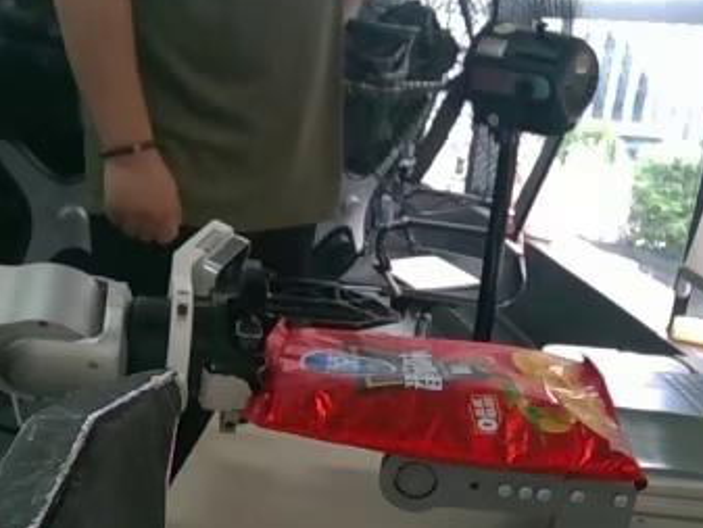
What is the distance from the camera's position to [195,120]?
0.998 metres

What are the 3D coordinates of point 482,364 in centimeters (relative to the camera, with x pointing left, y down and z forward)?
(-7.9, 6.0, 49.0)

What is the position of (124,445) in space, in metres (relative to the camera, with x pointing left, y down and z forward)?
(0.023, 0.018, 0.082)

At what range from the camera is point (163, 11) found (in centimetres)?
96.2

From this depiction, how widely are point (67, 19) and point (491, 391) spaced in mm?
701

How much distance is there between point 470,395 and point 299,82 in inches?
26.89

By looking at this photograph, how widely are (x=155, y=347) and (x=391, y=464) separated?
0.437ft

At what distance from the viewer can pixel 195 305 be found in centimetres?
40.2

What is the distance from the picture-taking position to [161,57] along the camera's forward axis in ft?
3.193

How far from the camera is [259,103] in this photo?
102.1cm

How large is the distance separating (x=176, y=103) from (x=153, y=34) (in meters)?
0.080

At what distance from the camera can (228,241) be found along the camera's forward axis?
436 millimetres

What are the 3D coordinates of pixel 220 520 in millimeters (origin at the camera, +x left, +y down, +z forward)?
(74, 145, 460)

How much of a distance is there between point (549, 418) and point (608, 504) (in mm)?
56

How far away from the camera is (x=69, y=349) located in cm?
39.3

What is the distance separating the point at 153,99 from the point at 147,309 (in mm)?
616

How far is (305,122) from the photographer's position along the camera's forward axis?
3.504ft

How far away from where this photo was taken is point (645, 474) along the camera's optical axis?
1.422 ft
